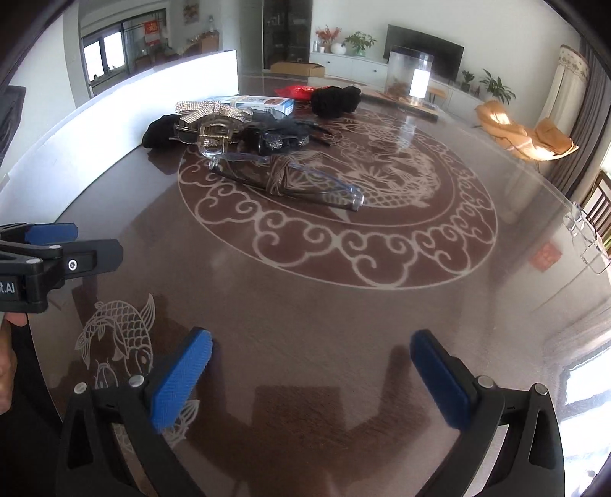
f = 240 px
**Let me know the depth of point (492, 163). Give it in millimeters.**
Around 272 millimeters.

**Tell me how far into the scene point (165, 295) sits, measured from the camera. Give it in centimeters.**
The camera is 12.5 centimeters from point (165, 295).

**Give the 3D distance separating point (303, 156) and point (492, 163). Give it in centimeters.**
Just about 31.5 centimeters.

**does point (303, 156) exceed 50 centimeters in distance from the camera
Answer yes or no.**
no

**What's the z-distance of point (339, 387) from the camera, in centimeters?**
10.3 centimeters.

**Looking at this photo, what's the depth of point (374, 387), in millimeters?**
103 millimeters or so.

